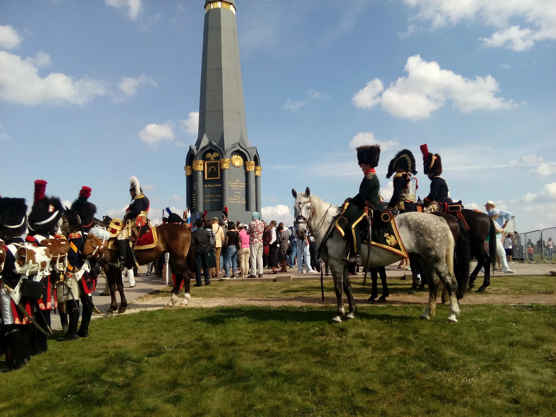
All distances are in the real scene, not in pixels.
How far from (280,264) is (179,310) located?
13.4m

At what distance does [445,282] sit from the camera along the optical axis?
20.5 feet

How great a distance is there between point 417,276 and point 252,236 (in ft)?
20.3

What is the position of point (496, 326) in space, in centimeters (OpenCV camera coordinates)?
(313, 168, 569)

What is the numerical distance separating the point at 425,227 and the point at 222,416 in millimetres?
4232

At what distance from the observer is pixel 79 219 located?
692cm

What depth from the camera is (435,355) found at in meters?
4.84

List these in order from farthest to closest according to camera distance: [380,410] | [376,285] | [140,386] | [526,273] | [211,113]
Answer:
[211,113]
[526,273]
[376,285]
[140,386]
[380,410]

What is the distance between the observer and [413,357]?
4.82m

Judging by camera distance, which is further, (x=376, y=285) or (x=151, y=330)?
(x=376, y=285)

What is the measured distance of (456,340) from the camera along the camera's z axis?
5.16m

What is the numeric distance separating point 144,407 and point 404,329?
141 inches

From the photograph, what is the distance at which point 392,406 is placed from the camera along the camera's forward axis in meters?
3.82

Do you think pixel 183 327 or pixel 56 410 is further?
pixel 183 327

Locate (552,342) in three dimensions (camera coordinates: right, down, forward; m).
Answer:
(3.47, 1.70, 5.02)

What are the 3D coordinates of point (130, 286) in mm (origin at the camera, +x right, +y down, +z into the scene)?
(-4880, 2577, 13172)

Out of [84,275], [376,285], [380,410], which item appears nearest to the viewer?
[380,410]

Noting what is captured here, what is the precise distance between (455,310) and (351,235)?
74.3 inches

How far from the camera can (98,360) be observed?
5.31 m

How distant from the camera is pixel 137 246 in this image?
29.4 ft

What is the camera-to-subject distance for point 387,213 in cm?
645

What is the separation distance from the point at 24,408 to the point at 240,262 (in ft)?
38.1

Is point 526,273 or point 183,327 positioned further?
point 526,273
